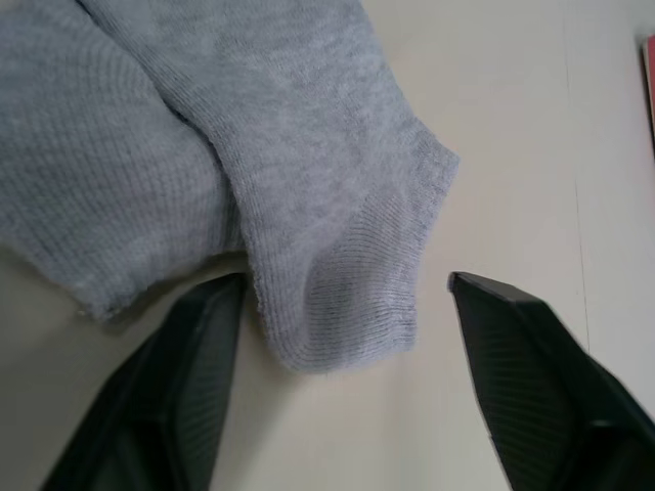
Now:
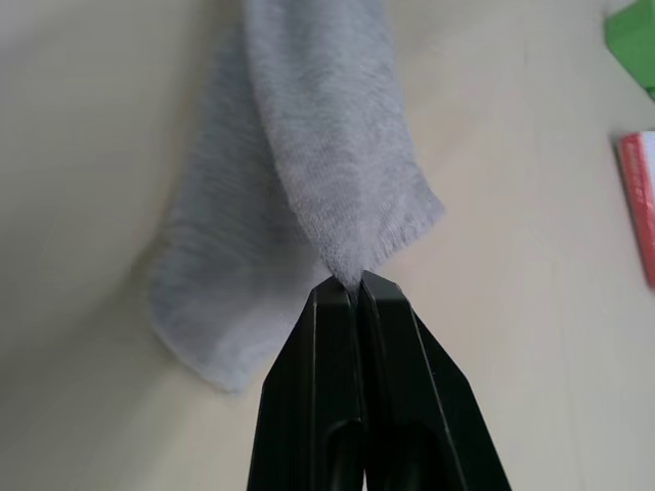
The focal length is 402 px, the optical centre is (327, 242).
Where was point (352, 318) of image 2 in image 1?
on the gripper
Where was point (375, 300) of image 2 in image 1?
on the gripper
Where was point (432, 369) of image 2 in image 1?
on the gripper
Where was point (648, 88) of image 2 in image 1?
out of view
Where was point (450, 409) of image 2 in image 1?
on the gripper
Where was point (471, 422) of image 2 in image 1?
on the gripper
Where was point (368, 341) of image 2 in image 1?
on the gripper
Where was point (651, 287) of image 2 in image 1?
out of view
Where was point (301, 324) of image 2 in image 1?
on the gripper
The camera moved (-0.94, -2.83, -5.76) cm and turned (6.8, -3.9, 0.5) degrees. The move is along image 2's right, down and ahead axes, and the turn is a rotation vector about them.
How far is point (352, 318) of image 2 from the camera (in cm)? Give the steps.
Same point in image 1: it moves with the camera, so can't triangulate
Depth by eye ~ 7.6 cm
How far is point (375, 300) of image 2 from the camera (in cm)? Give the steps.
Same point in image 1: it moves with the camera, so can't triangulate
Depth by eye ~ 7.6 cm
